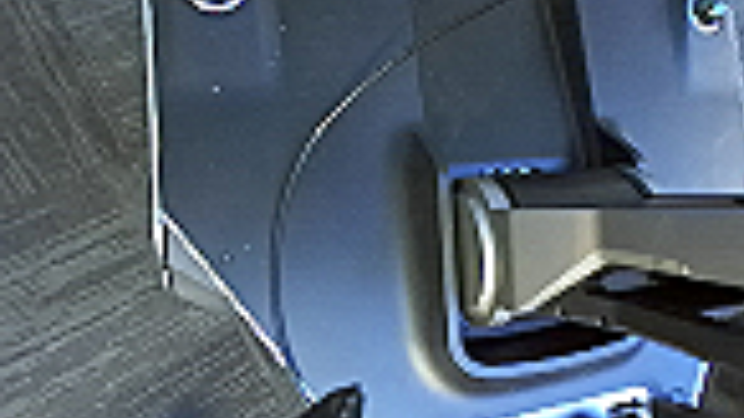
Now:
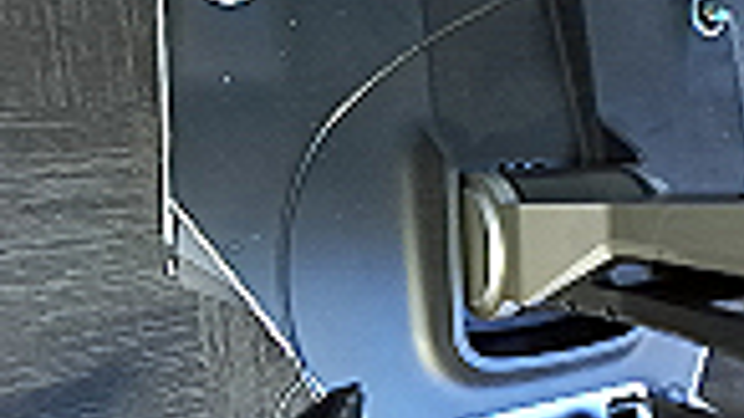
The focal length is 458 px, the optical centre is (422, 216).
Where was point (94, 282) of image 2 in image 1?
[137, 343]
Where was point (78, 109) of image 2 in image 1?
[49, 192]
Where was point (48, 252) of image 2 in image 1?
[85, 330]
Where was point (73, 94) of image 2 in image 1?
[38, 178]
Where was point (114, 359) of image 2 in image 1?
[181, 398]
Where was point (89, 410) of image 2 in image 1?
out of view
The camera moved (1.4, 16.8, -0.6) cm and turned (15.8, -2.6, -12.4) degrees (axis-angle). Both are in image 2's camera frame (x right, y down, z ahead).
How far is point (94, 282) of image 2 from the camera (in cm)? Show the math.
In image 1: (137, 343)
Lens distortion: small
Corrected for the turn = (137, 343) rotated by (-15.8, 2.6, 12.4) degrees = (102, 416)
Disparity in y = 416 - 282 = 134 px
Pixels from centre = 416 - 216 = 200 px
Depth = (focal length · move down - pixels from centre · move ahead) / disparity = (458 · 16.8 - 200 · (-0.6)) / 134 = (7694.4 - (-120)) / 134 = 7814.4 / 134 = 58.3 cm
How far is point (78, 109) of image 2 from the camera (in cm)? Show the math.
In image 1: (49, 192)
Lens distortion: small
Corrected for the turn = (49, 192) rotated by (-15.8, 2.6, 12.4) degrees = (82, 242)
Disparity in y = 242 - 109 = 133 px
Pixels from centre = 242 - 216 = 26 px
Depth = (focal length · move down - pixels from centre · move ahead) / disparity = (458 · 16.8 - 26 · (-0.6)) / 133 = (7694.4 - (-15.6)) / 133 = 7710 / 133 = 58.0 cm
